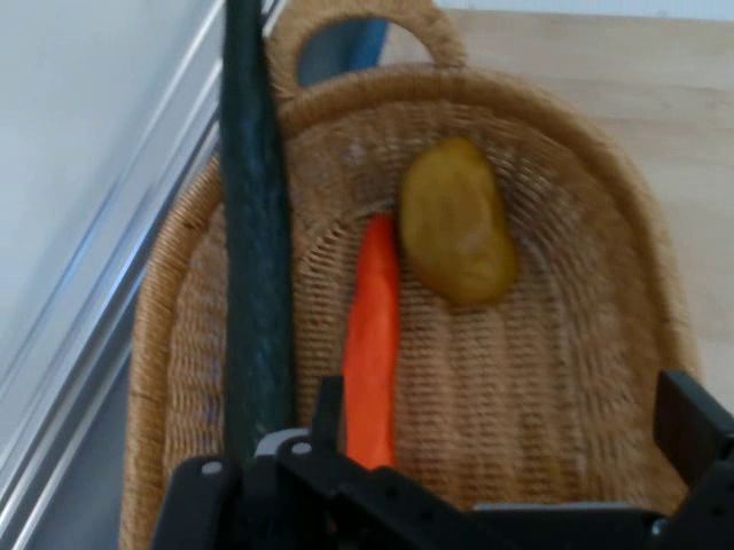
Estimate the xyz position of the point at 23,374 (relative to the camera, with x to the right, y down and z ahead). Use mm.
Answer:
(-227, 66, 463)

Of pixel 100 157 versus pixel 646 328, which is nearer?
pixel 646 328

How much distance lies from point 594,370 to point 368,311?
0.118 m

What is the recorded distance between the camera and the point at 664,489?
30.2 centimetres

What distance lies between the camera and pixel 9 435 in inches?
17.81

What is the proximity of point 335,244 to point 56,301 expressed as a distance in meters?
0.207

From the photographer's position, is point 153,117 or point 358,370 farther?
point 153,117

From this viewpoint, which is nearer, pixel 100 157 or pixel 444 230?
pixel 444 230

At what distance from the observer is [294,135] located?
38.7cm

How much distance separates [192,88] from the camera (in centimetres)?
54.0

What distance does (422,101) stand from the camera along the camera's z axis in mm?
372

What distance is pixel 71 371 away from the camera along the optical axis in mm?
466

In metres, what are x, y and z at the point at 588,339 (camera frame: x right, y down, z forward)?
(0.111, 0.033, 0.352)

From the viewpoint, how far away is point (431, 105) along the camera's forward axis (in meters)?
0.373

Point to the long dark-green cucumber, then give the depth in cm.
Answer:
(255, 230), 34.5 cm

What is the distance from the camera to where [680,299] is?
0.287 m

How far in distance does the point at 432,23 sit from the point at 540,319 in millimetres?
161

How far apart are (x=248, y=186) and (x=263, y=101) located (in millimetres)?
44
